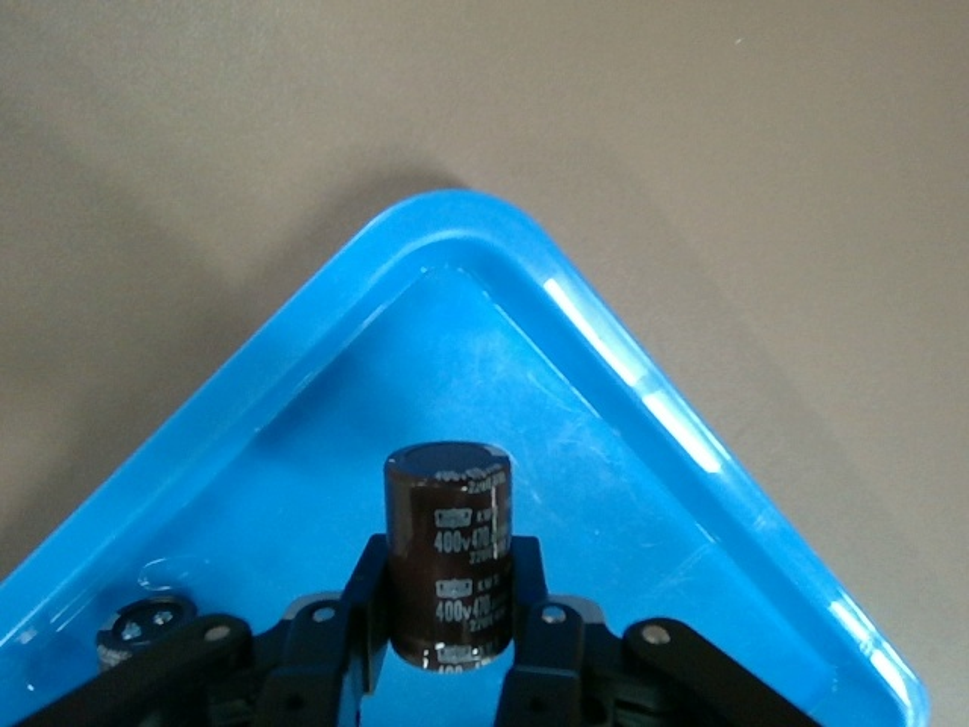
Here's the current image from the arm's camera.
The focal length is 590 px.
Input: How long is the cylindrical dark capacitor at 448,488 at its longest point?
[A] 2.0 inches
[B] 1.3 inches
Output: [A]
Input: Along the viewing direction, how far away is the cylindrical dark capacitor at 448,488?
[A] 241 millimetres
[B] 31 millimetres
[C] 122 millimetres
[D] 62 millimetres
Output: [C]
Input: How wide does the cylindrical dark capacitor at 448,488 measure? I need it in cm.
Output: 2.7 centimetres
